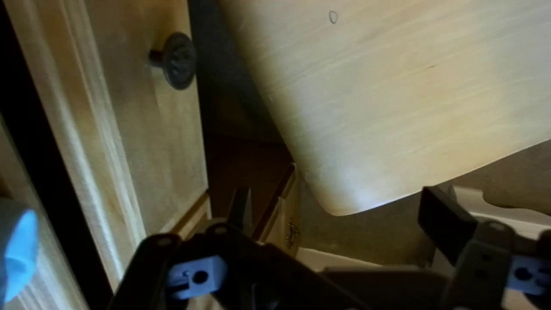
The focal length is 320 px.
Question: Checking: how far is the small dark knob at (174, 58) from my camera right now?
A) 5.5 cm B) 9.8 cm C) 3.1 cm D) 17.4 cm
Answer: D) 17.4 cm

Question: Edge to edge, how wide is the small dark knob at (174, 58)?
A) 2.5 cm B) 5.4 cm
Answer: A) 2.5 cm

